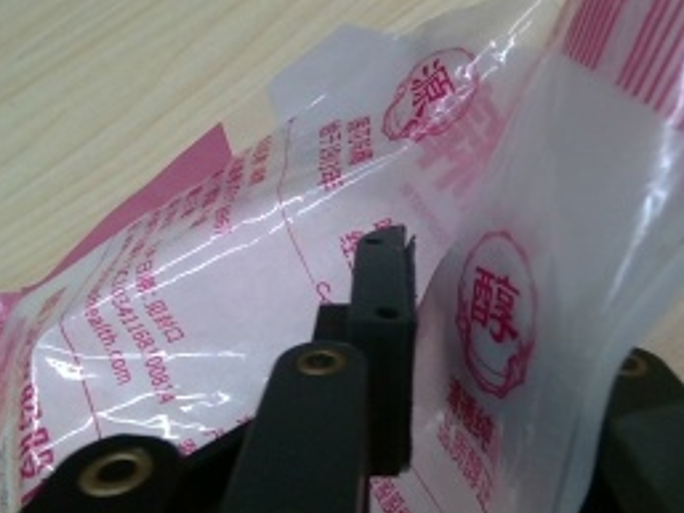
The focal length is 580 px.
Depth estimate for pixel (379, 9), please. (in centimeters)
19.9 centimeters
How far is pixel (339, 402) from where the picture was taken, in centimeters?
6.7 centimeters
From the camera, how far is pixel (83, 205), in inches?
7.8 inches
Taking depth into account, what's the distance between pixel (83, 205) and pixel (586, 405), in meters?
0.178 meters
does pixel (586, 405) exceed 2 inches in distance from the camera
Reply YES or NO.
YES
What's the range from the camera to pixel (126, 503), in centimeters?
5.6 centimeters
